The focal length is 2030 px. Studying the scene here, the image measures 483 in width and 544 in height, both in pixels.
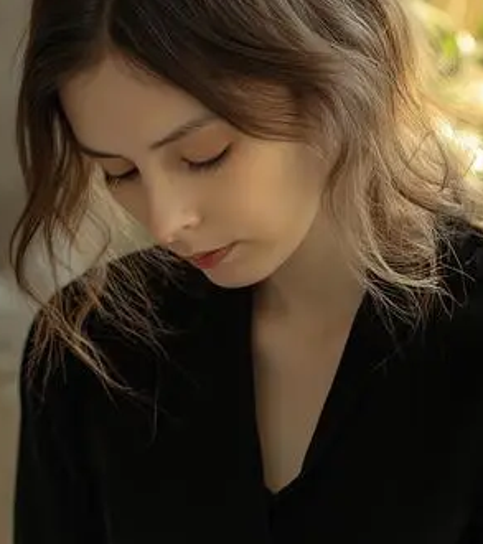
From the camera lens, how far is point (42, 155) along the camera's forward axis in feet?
4.58

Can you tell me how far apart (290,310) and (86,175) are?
18 cm

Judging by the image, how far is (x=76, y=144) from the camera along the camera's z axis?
1360mm

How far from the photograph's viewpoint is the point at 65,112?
4.44ft

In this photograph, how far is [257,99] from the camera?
127 centimetres

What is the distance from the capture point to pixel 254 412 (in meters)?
1.42

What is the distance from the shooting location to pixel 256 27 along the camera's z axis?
1.26 m

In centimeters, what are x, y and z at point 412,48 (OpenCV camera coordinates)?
(12, -15, 140)

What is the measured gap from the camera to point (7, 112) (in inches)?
129

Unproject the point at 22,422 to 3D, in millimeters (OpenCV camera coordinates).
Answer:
(-164, 113, 1513)

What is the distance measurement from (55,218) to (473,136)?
1.47 ft

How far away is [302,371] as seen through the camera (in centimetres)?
144

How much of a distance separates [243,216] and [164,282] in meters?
0.23

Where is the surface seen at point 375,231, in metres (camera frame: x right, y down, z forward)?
(0.09, -0.03, 1.36)

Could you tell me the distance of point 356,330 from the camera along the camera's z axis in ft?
4.55
